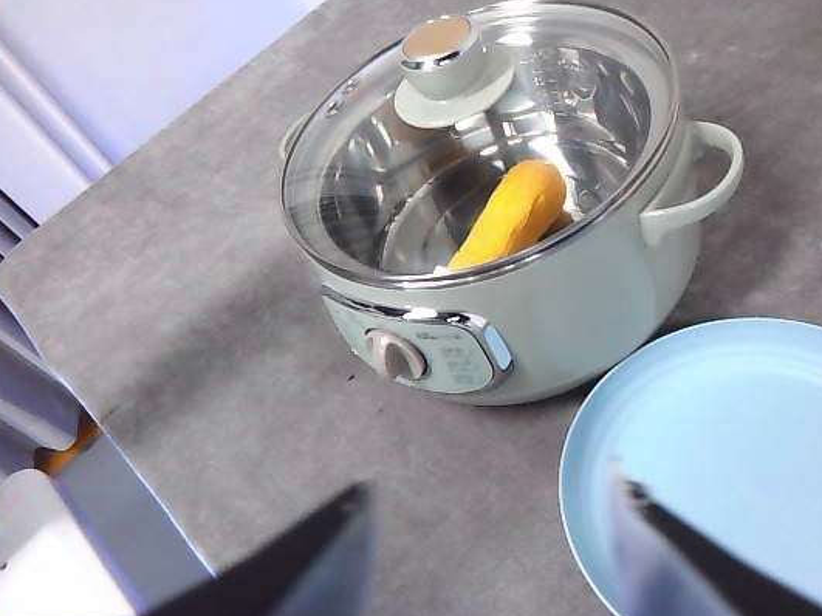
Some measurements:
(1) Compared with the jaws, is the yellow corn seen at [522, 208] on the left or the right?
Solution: right
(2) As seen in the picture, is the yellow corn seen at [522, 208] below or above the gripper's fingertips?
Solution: Above
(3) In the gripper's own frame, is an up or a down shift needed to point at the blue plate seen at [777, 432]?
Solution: down
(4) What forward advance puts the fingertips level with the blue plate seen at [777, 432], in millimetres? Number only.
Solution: 230
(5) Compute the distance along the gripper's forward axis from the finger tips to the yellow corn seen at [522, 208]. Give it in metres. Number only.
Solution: 0.322
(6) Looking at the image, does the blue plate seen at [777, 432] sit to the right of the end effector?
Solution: Yes
